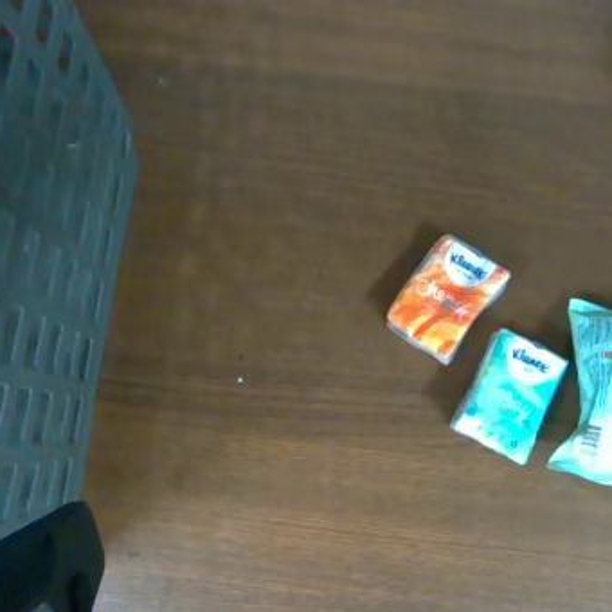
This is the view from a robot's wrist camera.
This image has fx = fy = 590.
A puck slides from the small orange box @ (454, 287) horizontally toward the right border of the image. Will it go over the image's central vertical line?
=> No.
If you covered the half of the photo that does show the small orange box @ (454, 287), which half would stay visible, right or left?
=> Left.
